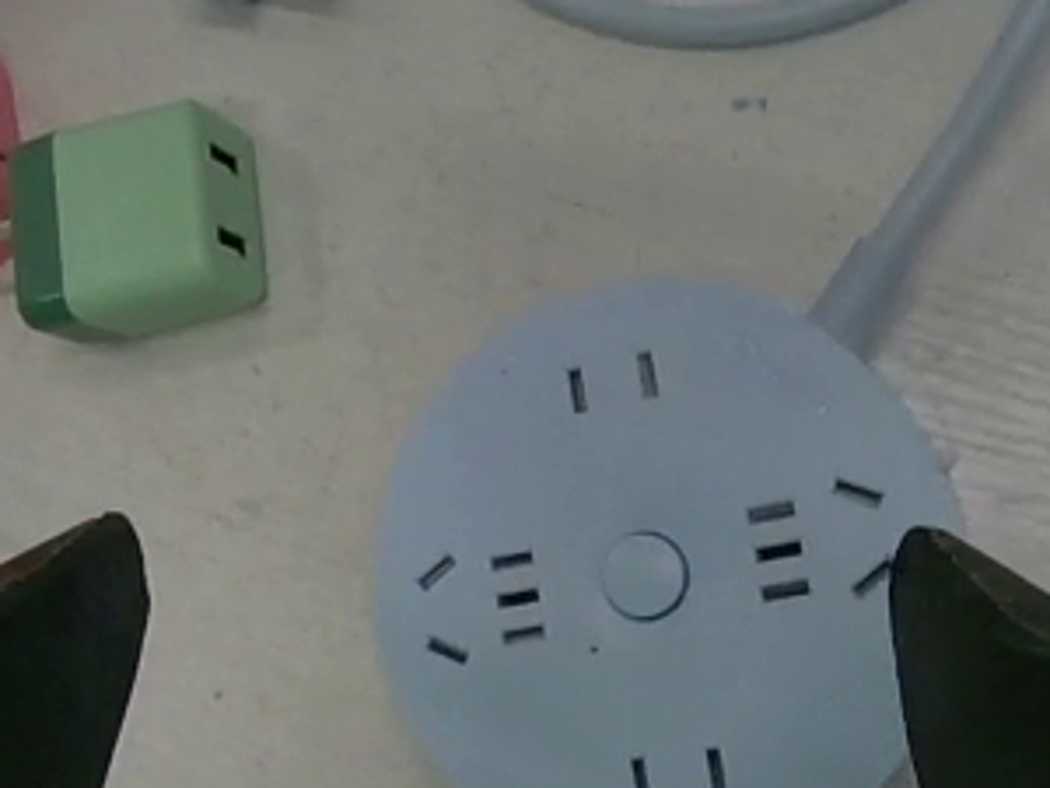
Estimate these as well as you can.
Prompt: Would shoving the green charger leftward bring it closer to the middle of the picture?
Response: no

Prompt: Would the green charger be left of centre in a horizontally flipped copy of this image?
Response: no

